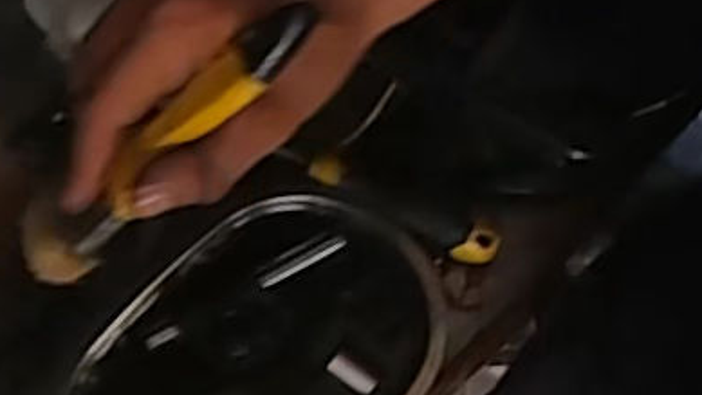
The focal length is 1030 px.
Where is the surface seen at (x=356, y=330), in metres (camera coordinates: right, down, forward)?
(0.003, 0.073, 0.558)

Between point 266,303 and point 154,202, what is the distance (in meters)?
0.183

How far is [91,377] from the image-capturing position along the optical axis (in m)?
0.539

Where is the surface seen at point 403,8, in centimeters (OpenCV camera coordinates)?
(2.0, -7.5, 41.3)

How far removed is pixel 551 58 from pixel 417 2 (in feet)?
0.644

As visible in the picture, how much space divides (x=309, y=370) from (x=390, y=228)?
0.093 metres

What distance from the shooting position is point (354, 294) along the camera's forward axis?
0.566 meters

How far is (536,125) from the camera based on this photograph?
0.590m

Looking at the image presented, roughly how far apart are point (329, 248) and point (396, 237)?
38mm

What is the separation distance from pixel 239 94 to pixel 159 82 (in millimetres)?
30

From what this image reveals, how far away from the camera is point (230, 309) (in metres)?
0.560

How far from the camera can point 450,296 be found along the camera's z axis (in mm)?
581

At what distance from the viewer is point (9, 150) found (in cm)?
60.1

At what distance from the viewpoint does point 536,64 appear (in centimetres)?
59.0

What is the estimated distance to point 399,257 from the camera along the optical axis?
573 mm

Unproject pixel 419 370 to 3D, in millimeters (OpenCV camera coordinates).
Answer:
(37, 93, 549)

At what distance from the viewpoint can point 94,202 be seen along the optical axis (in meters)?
0.404

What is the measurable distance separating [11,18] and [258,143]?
332 mm
